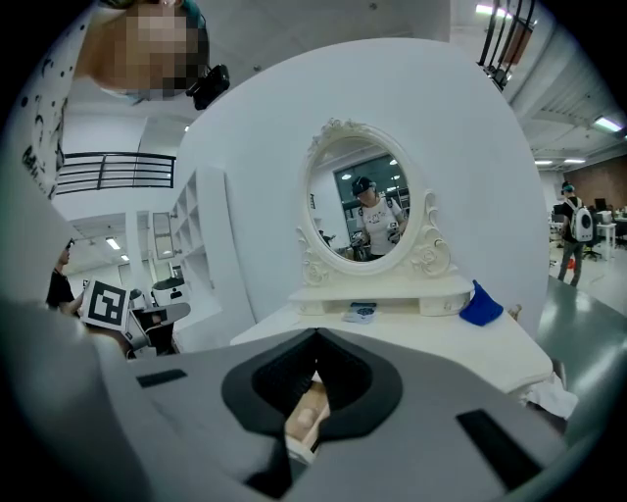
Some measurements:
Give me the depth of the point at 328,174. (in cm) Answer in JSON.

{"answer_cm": 64.9}

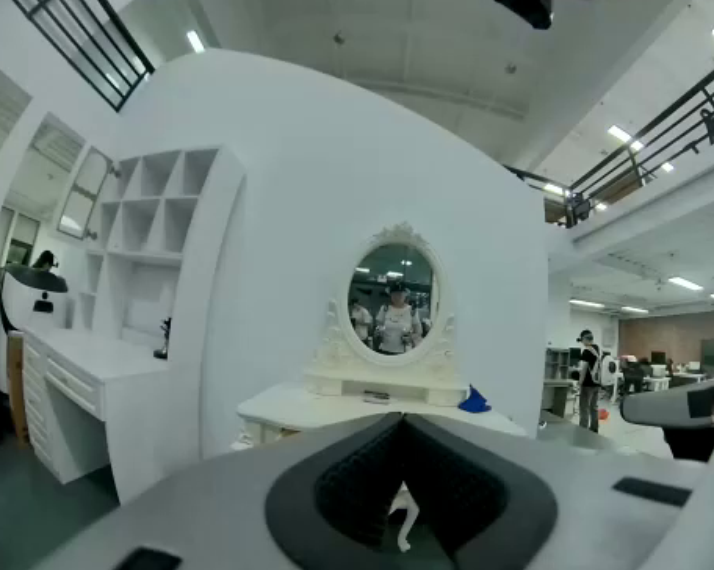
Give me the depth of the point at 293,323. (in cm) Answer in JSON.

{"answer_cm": 118.9}

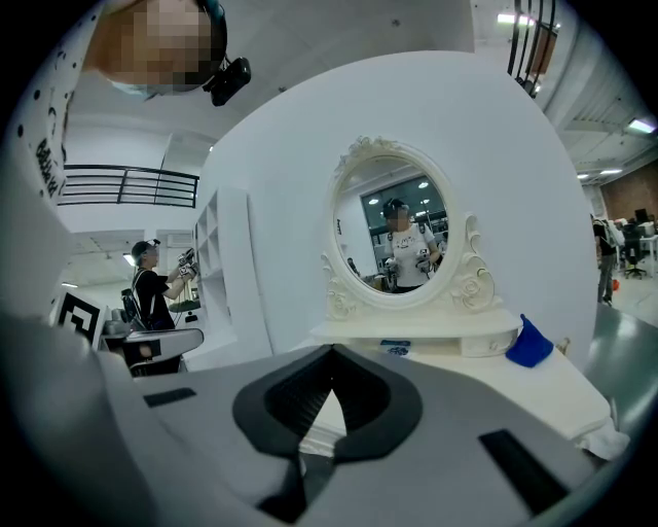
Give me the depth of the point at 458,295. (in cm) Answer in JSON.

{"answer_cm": 43.0}

